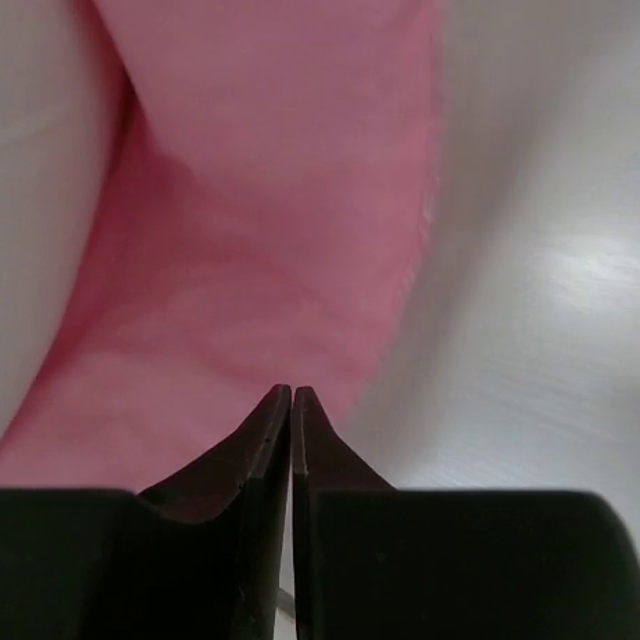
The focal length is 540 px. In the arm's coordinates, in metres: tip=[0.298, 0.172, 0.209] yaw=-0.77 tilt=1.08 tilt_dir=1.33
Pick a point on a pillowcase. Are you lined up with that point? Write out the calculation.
Pillowcase: at (260, 249)
Going straight down, the gripper lands at: (548, 364)
Gap right in the image ~ -0.144 m
Gap up in the image ~ 0.067 m
Image right, in the arm's axes = (cos(yaw), sin(yaw)) = (cos(-0.77), sin(-0.77)) = (0.718, -0.696)
Image up, in the arm's axes = (-sin(yaw), cos(yaw)) = (0.696, 0.718)
Move = gap right * image right + gap up * image up = -0.144 * (0.718, -0.696) + 0.067 * (0.696, 0.718) = (-0.057, 0.148) m
Target = tip + move = (0.298, 0.172) + (-0.057, 0.148) = (0.241, 0.320) m
Length of the move = sqrt((-0.057)**2 + 0.148**2) = 0.159 m
Lined up (within 0.02 m)? 0.159 >= 0.02, so no
